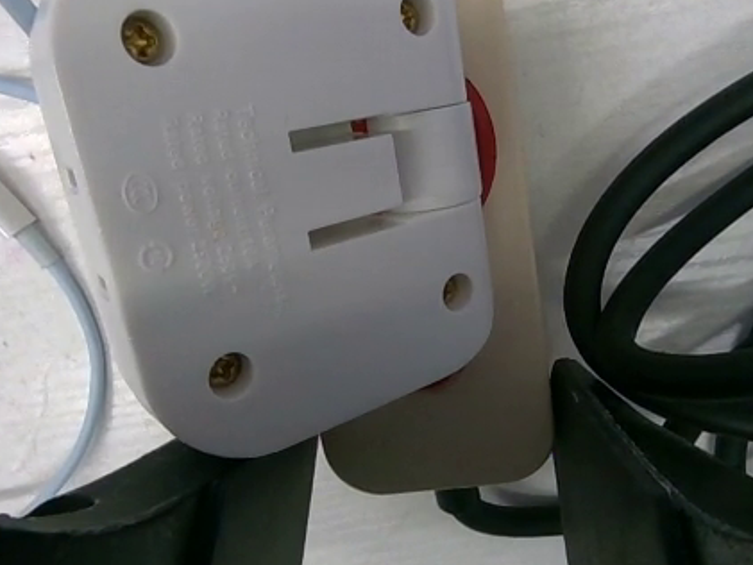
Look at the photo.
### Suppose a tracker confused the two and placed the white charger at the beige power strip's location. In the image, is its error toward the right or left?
right

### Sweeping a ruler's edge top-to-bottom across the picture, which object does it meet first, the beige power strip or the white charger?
the white charger

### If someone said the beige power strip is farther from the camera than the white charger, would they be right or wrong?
right

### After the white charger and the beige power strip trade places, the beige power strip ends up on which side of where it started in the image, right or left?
left

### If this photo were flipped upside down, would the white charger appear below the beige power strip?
yes

